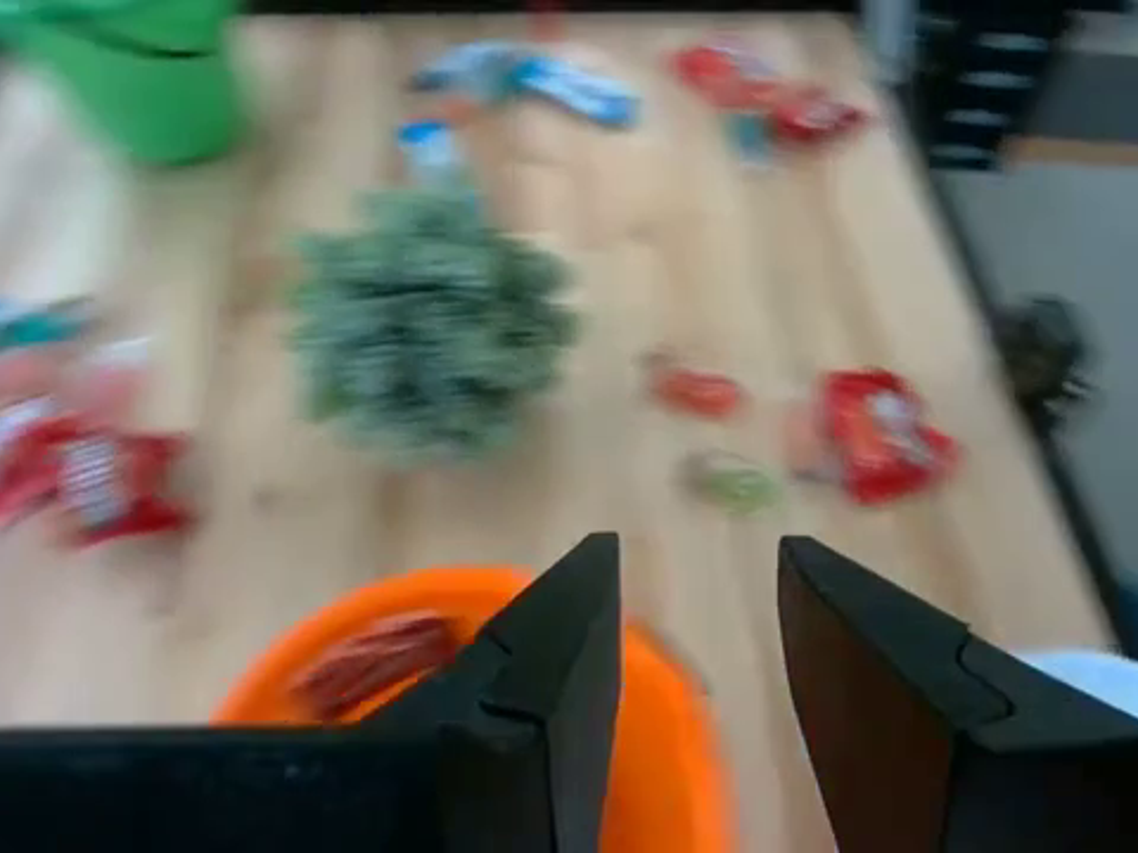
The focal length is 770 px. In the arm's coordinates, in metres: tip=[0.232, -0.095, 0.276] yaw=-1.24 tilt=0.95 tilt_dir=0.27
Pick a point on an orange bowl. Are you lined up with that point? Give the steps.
Orange bowl: at (665, 797)
Where the gripper would land if lowered straight down: (607, 830)
Error right in the image ≈ 0.014 m
Error up in the image ≈ -0.003 m
Image right, in the arm's axes = (cos(yaw), sin(yaw)) = (cos(-1.24), sin(-1.24)) = (0.325, -0.946)
Image up, in the arm's axes = (-sin(yaw), cos(yaw)) = (0.946, 0.325)
Move = error right * image right + error up * image up = 0.014 * (0.325, -0.946) + (-0.003) * (0.946, 0.325) = (0.002, -0.014) m
Goal = tip + move = (0.232, -0.095) + (0.002, -0.014) = (0.234, -0.109) m
Length of the move = sqrt(0.002^2 + (-0.014)^2) = 0.014 m
Lined up (within 0.02 m)? 0.014 < 0.02, so yes
